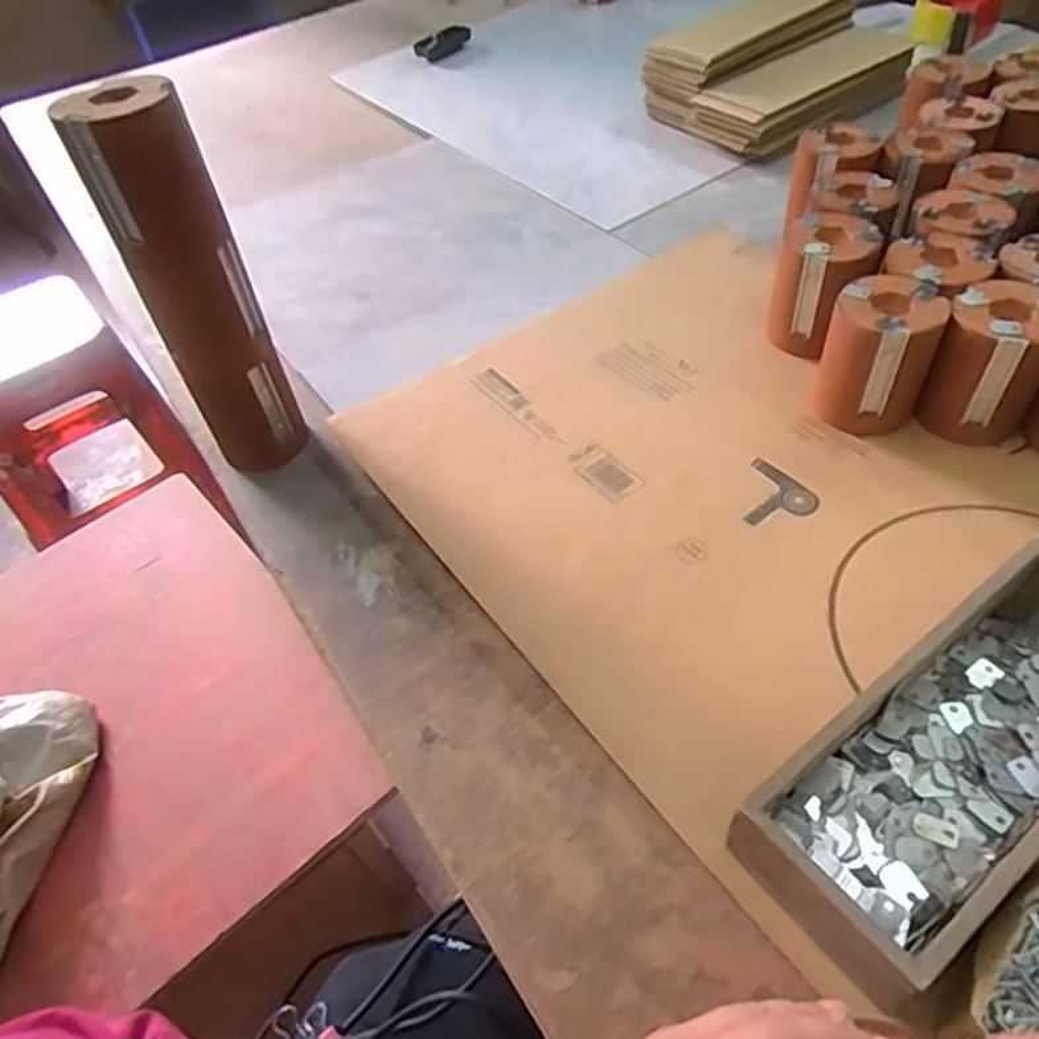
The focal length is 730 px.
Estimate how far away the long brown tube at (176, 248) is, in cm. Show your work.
Edges: (100, 82), (292, 460)
Actual span ≈ 33.0 cm
Span in the image = √((292 − 100)² + (460 − 82)²) = 424 px
Depth = focal length × actual span ÷ span in the image = 730 × 33.0 ÷ 424 = 56.8 cm
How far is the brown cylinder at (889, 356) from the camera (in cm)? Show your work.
Edges: (907, 277), (845, 433)
Actual span ≈ 13.5 cm
Span in the image = √((907 − 845)² + (433 − 277)²) = 168 px
Depth = focal length × actual span ÷ span in the image = 730 × 13.5 ÷ 168 = 58.7 cm
